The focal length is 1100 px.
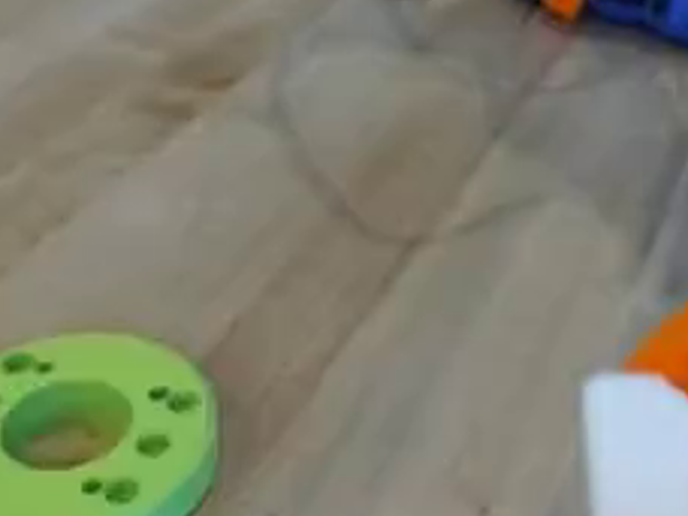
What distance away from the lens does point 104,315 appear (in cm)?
43.1

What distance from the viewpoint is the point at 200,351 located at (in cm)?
41.5

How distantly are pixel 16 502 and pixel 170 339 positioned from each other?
0.097 m

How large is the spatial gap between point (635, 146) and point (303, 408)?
234 mm

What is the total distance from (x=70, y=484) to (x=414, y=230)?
0.612ft

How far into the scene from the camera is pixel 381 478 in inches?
14.34

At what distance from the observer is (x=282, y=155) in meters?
0.518

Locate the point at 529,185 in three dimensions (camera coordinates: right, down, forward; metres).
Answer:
(0.085, -0.033, 0.498)

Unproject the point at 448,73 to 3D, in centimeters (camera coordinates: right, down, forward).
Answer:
(5.6, -9.8, 58.3)

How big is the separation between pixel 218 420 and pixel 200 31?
0.960 ft

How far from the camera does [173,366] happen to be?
14.95 inches

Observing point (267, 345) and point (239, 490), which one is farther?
point (267, 345)

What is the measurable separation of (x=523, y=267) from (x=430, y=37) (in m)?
0.209

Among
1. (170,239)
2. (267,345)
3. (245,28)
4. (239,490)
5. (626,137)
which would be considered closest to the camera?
(239,490)

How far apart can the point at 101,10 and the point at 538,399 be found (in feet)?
1.202

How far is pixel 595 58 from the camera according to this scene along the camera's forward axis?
59.9cm

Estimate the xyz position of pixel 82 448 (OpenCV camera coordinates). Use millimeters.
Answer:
(-82, 61, 373)

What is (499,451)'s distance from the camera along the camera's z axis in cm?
37.2

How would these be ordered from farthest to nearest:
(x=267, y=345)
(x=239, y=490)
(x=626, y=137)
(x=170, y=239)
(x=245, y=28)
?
1. (x=245, y=28)
2. (x=626, y=137)
3. (x=170, y=239)
4. (x=267, y=345)
5. (x=239, y=490)

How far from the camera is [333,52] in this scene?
1.967ft

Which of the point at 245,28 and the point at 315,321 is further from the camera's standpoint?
the point at 245,28

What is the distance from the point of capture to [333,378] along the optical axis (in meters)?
0.402

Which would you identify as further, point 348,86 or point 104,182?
point 348,86
